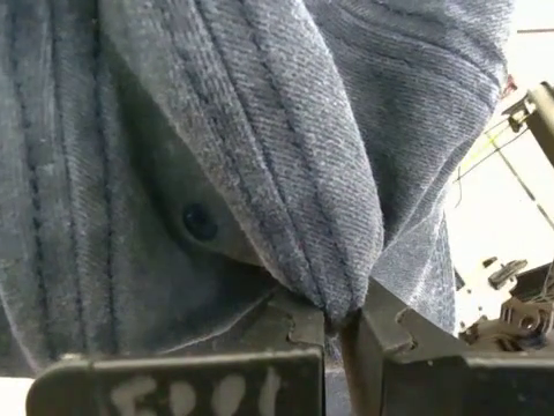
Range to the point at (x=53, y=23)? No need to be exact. about 3 in
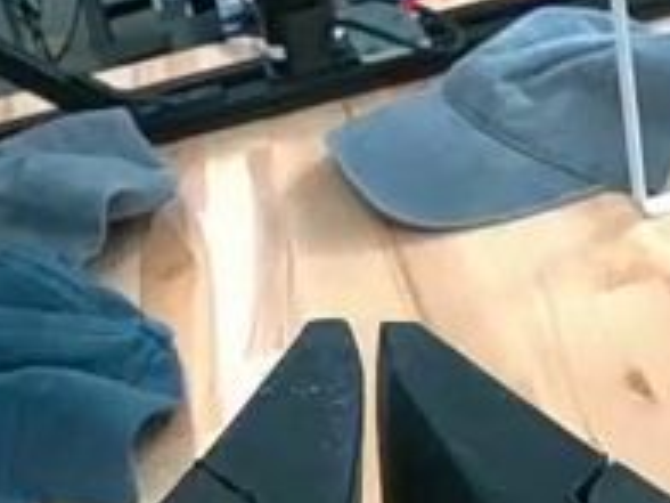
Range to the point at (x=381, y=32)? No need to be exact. about 31 in
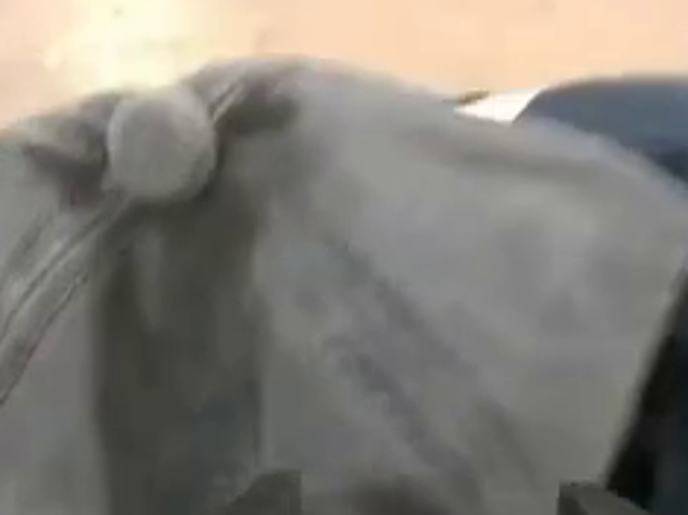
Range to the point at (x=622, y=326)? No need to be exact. about 6 in
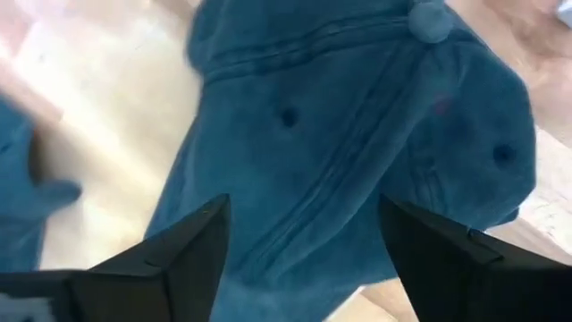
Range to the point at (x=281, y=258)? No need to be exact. about 7 in
